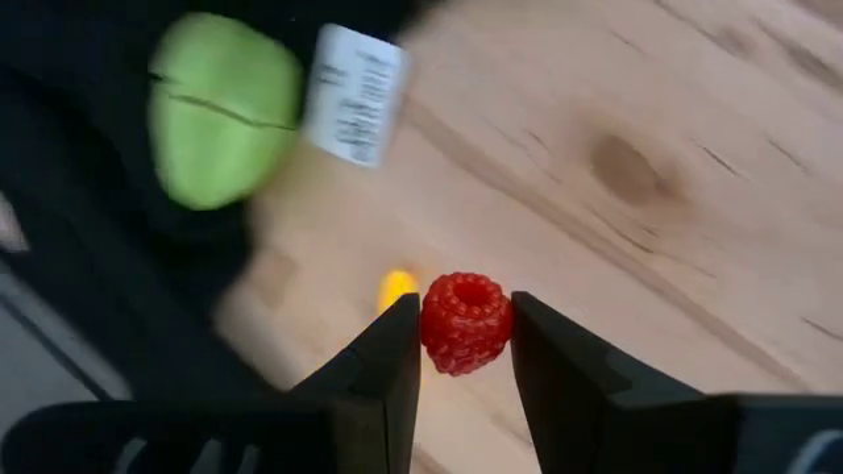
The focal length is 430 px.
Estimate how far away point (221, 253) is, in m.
0.206
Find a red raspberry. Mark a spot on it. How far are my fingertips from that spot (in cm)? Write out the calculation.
Where the fingertips would meet: pixel (471, 310), depth ≈ 10.9 cm
Red raspberry: pixel (466, 308), depth ≈ 10.0 cm
Ahead = object depth - fingertip depth = 10.0 - 10.9 = -0.9 cm
Right of the fingertips ≈ -0.2 cm
Down from the fingertips ≈ -0.2 cm
Distance = √(ahead² + right² + down²) = √((-0.9)² + (-0.2)² + (-0.2)²) = 0.9 cm
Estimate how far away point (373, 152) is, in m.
0.178
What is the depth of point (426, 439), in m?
0.201
